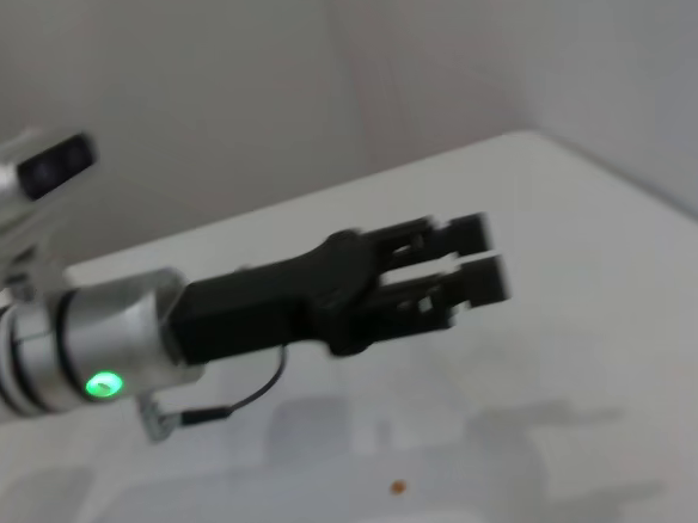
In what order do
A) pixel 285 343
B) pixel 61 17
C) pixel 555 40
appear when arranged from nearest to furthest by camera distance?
pixel 285 343 → pixel 555 40 → pixel 61 17

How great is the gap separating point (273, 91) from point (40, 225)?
867 mm

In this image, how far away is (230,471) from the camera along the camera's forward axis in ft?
1.45

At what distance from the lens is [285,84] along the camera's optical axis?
1.17 meters

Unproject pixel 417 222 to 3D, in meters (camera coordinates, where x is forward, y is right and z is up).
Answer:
(0.369, 0.035, 0.020)

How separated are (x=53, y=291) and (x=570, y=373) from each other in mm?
302

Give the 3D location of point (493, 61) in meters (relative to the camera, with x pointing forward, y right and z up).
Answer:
(0.788, 0.156, 0.217)

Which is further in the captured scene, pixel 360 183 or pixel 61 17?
pixel 61 17

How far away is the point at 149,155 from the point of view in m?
1.16

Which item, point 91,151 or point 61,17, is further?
point 61,17

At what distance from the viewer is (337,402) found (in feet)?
1.55

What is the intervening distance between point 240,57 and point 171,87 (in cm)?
11.6

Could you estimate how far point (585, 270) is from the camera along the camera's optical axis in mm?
539

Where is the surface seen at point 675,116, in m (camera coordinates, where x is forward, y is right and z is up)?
(0.546, 0.245, 0.109)

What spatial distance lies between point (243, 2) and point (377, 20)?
0.20 meters

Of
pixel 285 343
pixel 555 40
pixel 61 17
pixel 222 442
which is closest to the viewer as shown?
pixel 285 343

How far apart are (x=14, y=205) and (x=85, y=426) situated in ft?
0.78

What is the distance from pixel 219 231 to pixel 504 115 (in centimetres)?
34.4

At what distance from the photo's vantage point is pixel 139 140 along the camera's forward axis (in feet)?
3.75

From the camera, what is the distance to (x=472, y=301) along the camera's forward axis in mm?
304

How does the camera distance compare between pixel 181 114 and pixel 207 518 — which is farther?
pixel 181 114

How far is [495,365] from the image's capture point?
47.0 centimetres

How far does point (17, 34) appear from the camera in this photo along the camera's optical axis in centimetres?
102.4
